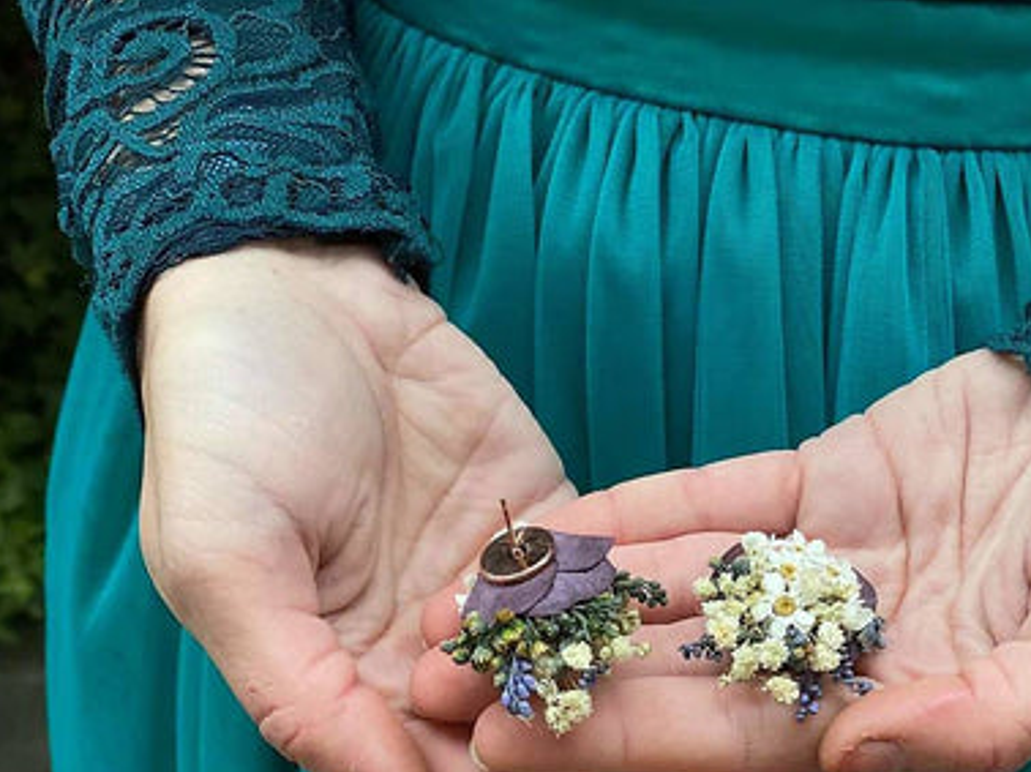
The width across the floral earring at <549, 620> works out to three centimetres.
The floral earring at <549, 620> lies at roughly forty-eight centimetres from the camera.
